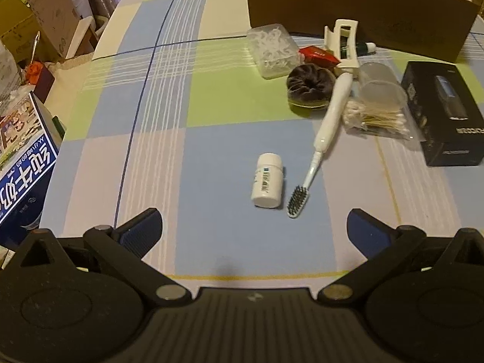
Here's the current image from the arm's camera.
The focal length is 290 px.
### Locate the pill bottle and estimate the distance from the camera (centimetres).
(x=268, y=179), 26.3 cm

